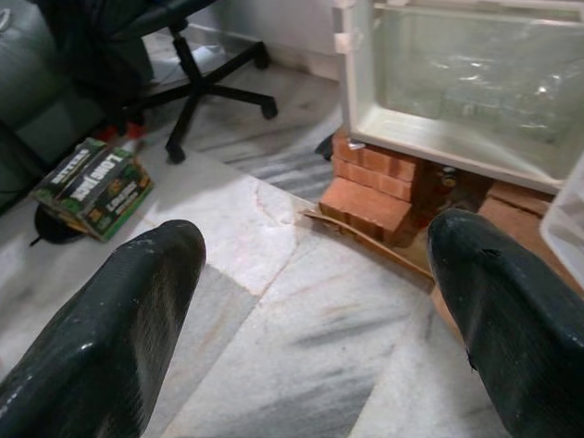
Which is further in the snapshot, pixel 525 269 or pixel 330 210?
pixel 330 210

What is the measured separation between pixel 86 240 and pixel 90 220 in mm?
123

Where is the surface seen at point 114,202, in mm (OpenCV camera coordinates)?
(-513, -48, 1086)

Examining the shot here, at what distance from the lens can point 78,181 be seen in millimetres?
1027

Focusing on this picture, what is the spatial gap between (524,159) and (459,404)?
47.7 cm

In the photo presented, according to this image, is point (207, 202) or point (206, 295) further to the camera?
point (207, 202)

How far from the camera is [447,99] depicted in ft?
2.441

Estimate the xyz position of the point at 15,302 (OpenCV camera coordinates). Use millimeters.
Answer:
(-761, 229, 1034)

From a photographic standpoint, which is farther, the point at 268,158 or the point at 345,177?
the point at 268,158

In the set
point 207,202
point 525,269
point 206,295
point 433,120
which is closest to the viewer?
point 525,269

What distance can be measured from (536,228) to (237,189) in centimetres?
76.5

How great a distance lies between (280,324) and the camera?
2.825 ft

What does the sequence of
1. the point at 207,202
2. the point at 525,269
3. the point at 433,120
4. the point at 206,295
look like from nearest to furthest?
the point at 525,269 → the point at 433,120 → the point at 206,295 → the point at 207,202

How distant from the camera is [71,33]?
85.4 centimetres

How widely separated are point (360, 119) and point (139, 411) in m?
0.811

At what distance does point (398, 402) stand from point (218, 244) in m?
0.580

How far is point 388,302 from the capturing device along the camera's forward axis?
0.842m

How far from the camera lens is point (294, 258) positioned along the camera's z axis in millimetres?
952

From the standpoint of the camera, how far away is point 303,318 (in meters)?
0.860

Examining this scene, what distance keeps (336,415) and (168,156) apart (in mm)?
946

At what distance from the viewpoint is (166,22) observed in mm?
917

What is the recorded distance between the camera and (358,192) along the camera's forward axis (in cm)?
94.8

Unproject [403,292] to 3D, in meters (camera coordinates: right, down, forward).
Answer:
(0.253, 0.166, 0.849)
